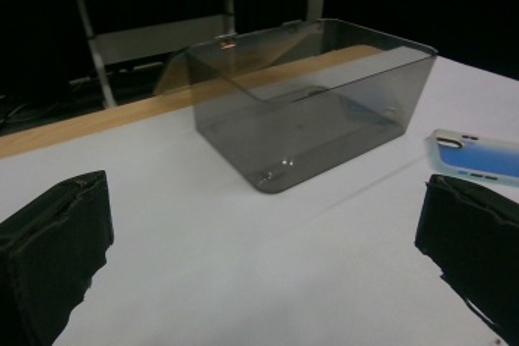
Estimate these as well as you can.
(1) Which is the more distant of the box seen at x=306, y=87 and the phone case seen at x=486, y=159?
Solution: The box.
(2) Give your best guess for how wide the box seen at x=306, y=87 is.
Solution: 25.8 cm.
